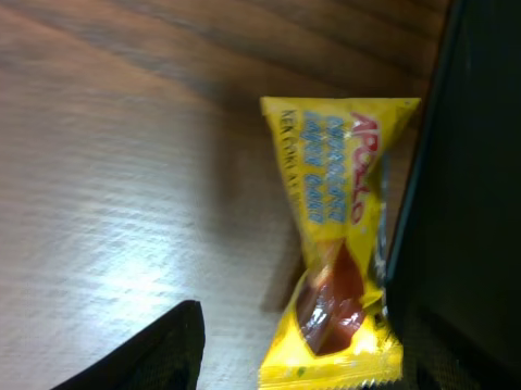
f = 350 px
how do i move the hand so it points straight at the yellow packet @ (336, 350), left/right and up/down
[inches] Leave out the unit. Count left and up as positive. [-0.5, -1.3]
How far forward is the yellow packet @ (336, 350), measured from the fingertips along where the gripper points? [inches] Leave out the unit. 0.7
